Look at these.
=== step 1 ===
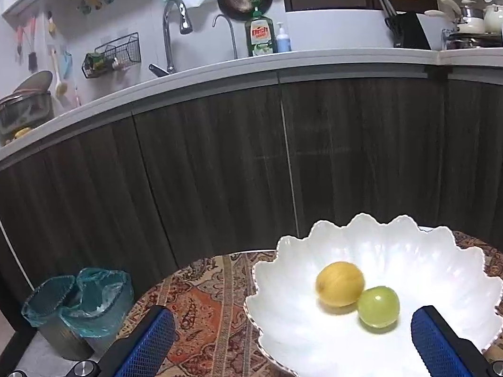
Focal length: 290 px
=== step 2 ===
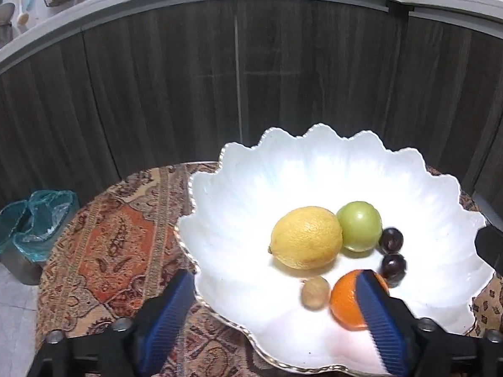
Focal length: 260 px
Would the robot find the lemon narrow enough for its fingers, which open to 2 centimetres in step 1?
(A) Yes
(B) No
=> (B)
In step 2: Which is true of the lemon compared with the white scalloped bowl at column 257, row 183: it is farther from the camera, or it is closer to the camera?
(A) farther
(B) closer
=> (B)
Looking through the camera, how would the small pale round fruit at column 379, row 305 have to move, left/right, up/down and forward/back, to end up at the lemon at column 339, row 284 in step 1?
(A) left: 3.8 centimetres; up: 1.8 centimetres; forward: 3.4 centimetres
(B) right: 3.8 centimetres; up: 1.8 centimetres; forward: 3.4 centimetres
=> (A)
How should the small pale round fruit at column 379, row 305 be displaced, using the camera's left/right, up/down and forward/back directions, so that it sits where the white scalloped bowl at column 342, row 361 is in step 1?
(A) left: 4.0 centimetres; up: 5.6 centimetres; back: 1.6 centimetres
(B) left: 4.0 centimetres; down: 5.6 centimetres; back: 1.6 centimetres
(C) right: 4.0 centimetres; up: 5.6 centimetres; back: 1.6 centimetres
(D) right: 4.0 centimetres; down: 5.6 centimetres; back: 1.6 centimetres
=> (B)
